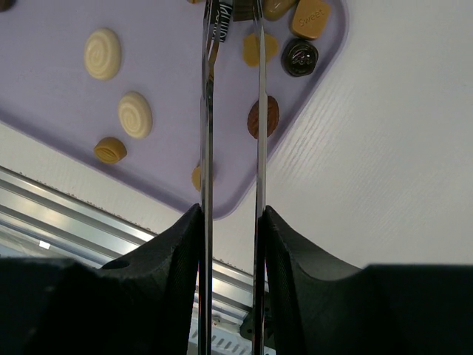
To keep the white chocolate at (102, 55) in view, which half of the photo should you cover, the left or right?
right
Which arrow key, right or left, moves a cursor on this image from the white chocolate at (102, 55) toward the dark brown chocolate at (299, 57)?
right
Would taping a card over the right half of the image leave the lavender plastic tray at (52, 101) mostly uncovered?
yes
